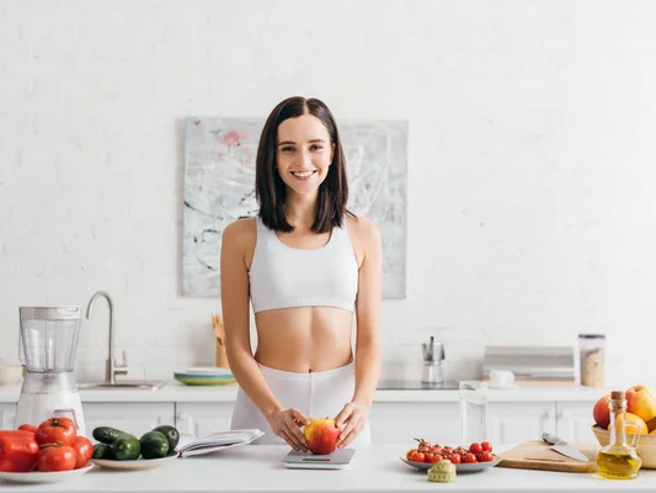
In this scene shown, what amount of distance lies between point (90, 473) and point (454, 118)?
2.83 meters

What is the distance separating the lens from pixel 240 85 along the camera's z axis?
4263 mm

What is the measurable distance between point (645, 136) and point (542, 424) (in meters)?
1.52

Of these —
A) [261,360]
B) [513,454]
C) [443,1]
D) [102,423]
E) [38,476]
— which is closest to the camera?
[38,476]

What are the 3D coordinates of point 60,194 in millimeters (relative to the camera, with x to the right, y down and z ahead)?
(-1220, -239, 4198)

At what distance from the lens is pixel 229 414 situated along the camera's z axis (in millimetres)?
3726

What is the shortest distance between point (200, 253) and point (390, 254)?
0.88 metres

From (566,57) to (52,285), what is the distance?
8.62 ft

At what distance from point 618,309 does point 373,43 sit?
1705 millimetres

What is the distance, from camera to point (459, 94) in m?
4.34

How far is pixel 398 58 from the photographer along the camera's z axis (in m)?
4.32

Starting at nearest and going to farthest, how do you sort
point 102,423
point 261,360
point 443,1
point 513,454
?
1. point 513,454
2. point 261,360
3. point 102,423
4. point 443,1

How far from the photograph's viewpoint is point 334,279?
2.73m

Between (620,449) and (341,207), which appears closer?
(620,449)

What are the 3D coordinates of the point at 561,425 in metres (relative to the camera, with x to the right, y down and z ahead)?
(0.97, 0.74, 3.82)

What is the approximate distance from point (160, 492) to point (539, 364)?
2.58 metres

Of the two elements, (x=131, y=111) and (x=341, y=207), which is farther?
(x=131, y=111)

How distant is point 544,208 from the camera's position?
4.36 metres

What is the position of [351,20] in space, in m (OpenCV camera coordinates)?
(0.11, -1.06, 4.31)

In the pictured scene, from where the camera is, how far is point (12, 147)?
4.19 meters

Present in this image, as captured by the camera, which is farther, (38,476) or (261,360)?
(261,360)

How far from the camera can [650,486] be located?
192 cm

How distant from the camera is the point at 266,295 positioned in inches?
107
